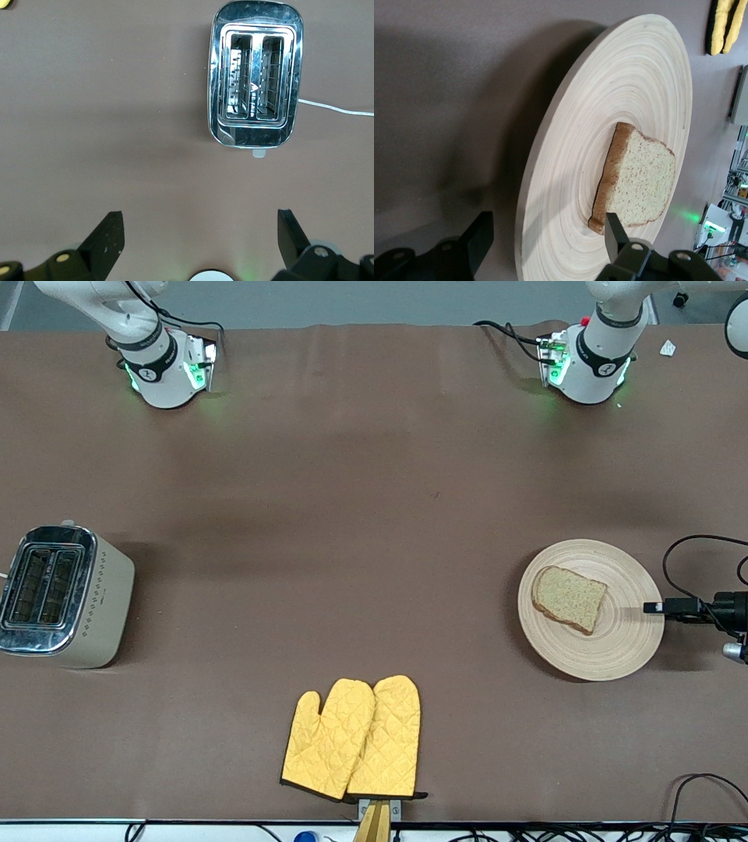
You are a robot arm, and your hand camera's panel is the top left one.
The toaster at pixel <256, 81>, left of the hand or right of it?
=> right
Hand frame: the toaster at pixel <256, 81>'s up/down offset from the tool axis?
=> up 9.2 centimeters
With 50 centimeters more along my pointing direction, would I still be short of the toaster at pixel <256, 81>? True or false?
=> false
